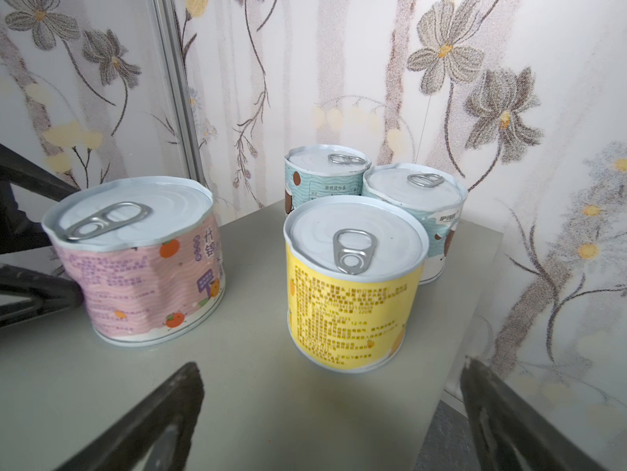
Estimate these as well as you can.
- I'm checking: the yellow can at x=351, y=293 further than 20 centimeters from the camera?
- No.
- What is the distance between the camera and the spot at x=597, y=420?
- 36.3 centimeters.
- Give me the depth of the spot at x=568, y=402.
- 38.0 centimeters.
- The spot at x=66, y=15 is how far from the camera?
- 50.4 centimeters.
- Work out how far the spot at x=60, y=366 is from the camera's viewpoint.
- 14.6 centimeters.
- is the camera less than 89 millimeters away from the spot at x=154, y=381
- No.
